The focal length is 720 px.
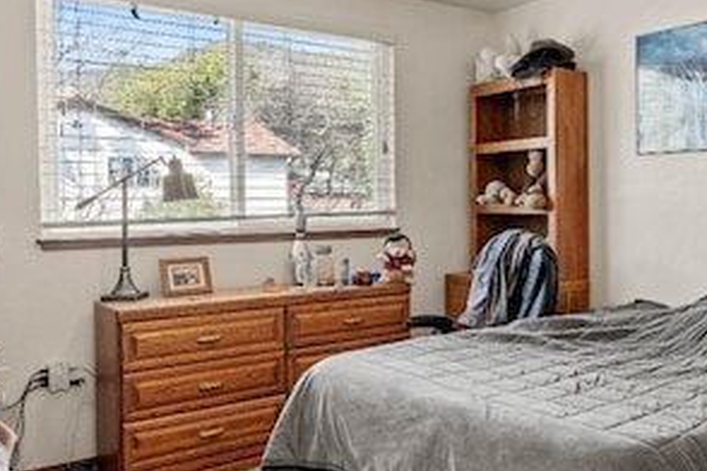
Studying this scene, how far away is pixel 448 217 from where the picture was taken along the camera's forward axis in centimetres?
476

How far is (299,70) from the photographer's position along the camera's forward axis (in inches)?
168

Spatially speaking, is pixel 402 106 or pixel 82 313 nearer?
pixel 82 313

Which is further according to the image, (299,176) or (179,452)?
(299,176)

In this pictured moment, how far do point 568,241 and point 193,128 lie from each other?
86.1 inches

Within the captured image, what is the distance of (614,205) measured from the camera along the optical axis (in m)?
4.00

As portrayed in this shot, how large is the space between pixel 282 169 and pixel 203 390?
135 cm

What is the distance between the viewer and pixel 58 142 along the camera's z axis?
3665mm

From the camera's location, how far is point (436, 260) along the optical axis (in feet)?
15.5

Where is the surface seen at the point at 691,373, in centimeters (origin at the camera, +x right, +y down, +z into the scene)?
(118, 48, 235)

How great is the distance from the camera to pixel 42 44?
11.8 feet

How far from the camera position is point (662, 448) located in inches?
64.9

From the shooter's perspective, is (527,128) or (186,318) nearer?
(186,318)

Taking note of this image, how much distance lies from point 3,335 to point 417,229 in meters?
2.31

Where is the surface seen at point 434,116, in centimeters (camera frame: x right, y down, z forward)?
(55, -79, 468)

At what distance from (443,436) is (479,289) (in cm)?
164

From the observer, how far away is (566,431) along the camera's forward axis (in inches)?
69.9

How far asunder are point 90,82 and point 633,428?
3.04m

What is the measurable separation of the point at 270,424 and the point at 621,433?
227cm

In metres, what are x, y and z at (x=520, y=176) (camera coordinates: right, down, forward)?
(1.15, -0.40, 4.72)

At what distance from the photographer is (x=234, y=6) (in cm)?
401
